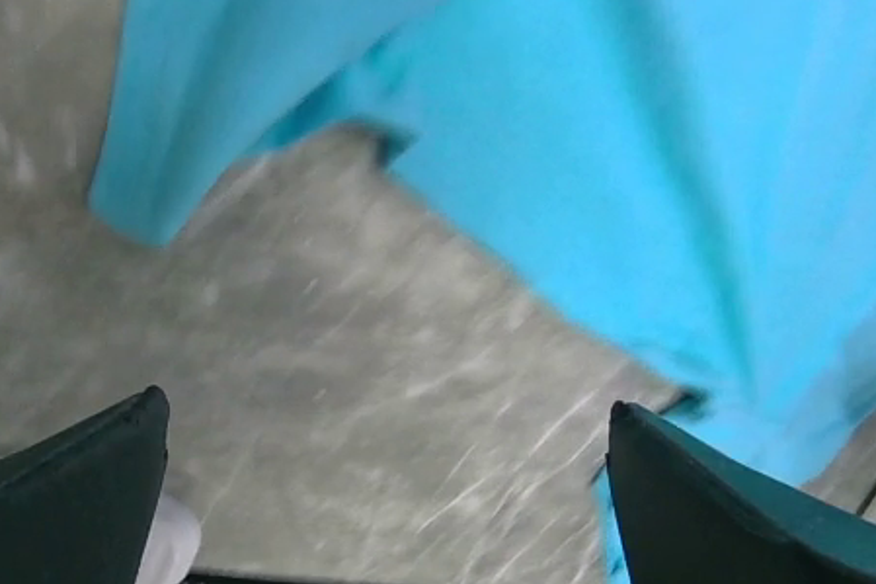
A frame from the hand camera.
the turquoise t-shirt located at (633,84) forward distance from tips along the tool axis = 7.0 inches
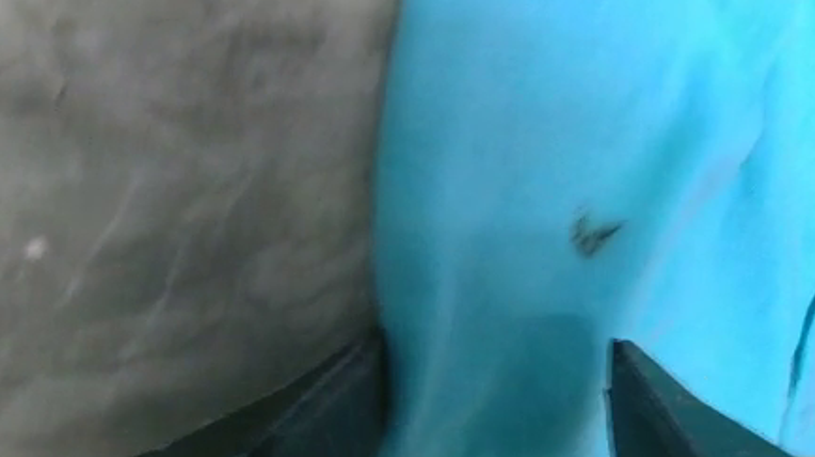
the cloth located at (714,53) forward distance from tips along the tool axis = 2.6 inches
